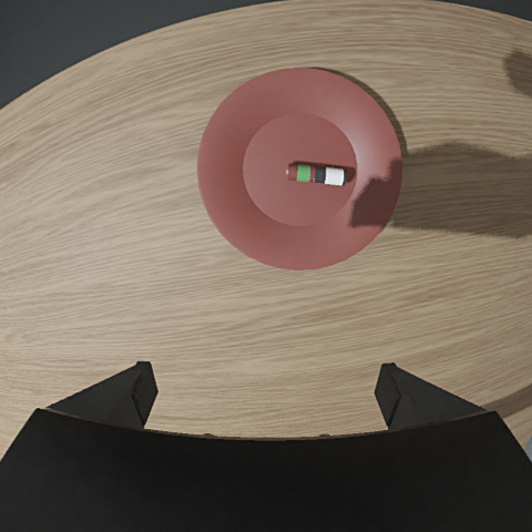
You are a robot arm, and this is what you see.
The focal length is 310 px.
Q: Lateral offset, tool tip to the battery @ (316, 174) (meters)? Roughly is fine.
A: Close to 0.04 m right.
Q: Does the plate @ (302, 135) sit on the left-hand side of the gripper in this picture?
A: No.
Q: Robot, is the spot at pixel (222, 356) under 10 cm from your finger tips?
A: No.
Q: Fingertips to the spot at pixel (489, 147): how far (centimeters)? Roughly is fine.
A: Approximately 31 cm.
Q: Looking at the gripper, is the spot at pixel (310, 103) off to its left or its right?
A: It's right for the spot at pixel (310, 103).
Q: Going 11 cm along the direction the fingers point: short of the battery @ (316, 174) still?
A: Yes.
